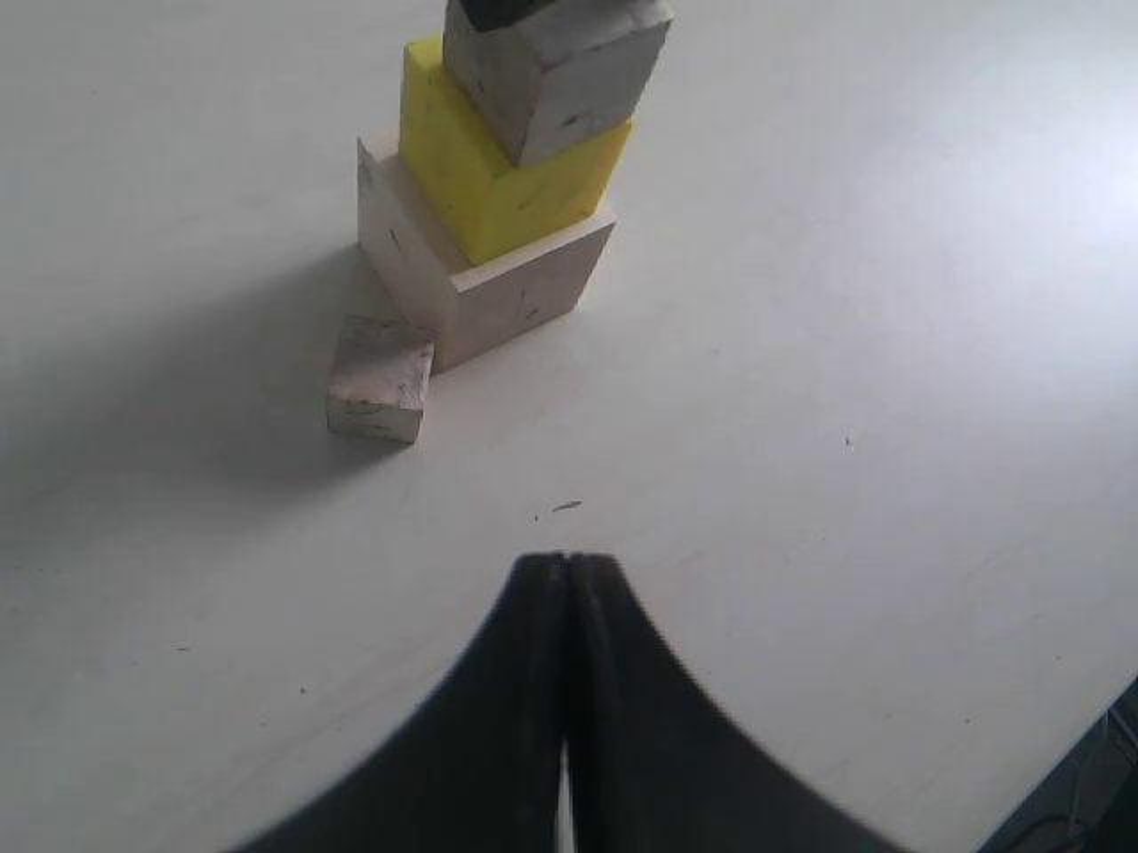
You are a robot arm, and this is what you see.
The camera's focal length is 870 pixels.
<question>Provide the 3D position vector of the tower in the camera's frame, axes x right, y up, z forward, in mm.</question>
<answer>(-28, 58, 326)</answer>
